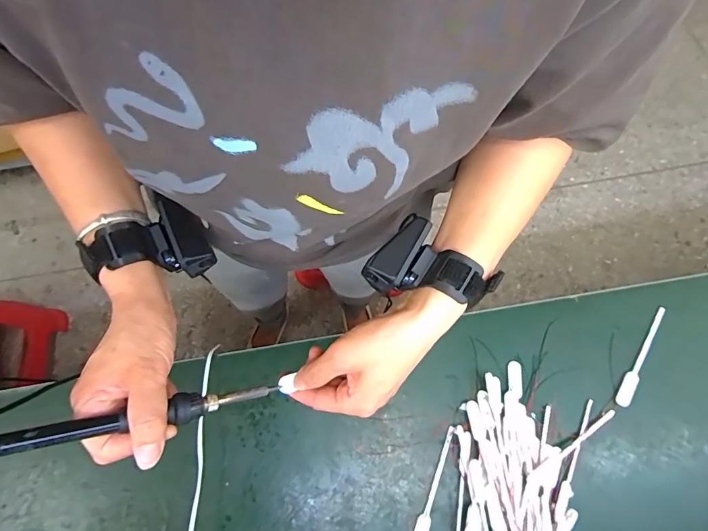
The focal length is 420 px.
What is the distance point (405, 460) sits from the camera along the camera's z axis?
49.9 centimetres

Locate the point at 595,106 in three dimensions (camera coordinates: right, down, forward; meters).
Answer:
(0.164, -0.108, 0.292)

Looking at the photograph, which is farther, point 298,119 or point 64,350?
point 64,350

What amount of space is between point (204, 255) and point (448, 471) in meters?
0.373

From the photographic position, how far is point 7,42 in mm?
203

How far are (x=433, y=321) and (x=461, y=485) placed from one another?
0.913 feet

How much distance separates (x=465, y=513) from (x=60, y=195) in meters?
0.507

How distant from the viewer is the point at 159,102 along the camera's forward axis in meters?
0.224

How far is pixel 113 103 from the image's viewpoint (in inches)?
8.82

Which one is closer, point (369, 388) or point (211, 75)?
point (211, 75)

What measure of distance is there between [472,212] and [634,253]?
125.8cm

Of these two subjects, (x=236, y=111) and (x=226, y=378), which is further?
(x=226, y=378)

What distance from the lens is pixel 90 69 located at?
0.207 m

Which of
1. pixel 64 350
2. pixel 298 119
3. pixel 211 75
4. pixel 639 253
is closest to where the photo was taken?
pixel 211 75

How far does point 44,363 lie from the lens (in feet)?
3.743

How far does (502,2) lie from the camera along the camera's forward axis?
195mm

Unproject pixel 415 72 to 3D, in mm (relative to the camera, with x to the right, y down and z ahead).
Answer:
(31, -100, 219)

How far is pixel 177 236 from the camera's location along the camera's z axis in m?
0.343

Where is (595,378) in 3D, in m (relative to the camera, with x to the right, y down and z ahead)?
(0.299, 0.141, 0.534)

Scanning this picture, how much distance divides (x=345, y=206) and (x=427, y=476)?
355 mm

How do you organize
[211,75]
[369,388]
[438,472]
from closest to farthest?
[211,75] → [369,388] → [438,472]

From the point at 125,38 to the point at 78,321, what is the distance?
1.312 metres

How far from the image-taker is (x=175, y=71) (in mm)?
210
